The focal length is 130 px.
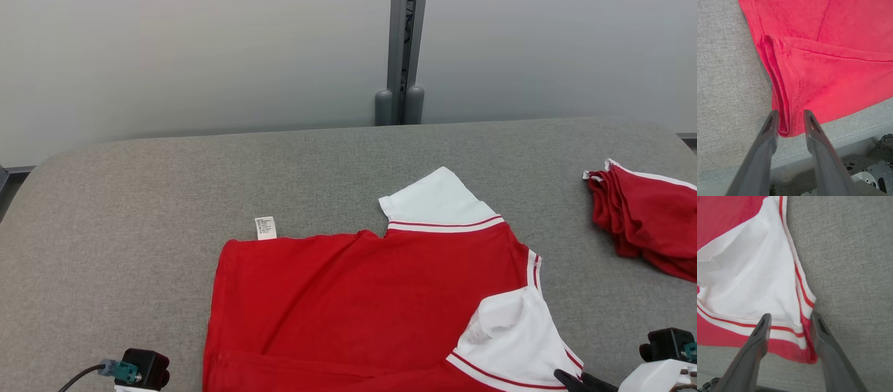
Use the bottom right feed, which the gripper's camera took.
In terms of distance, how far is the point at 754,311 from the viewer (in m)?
0.14

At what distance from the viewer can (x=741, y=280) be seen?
0.16 m

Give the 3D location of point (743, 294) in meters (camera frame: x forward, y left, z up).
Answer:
(0.150, 0.059, -0.001)

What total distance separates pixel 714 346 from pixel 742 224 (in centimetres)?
16.6

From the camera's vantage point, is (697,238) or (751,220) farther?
(697,238)

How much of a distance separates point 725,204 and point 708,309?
0.15 meters

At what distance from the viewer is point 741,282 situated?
0.511 ft

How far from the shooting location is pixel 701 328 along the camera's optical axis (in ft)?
0.59

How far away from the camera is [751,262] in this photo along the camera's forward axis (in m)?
0.16

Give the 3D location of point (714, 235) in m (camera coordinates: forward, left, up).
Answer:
(0.186, 0.117, 0.085)

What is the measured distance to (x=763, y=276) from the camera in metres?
0.14

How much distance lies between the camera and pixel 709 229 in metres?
0.19

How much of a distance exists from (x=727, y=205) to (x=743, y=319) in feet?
0.52

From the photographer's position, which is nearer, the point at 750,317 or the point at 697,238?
the point at 750,317

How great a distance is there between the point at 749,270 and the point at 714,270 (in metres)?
0.05

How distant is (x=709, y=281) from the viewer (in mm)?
168

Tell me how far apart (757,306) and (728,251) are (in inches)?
2.99

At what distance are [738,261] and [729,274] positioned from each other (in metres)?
0.02

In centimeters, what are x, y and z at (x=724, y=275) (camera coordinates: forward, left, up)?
(16.4, 8.9, 2.4)

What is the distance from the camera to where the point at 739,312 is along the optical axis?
152 millimetres
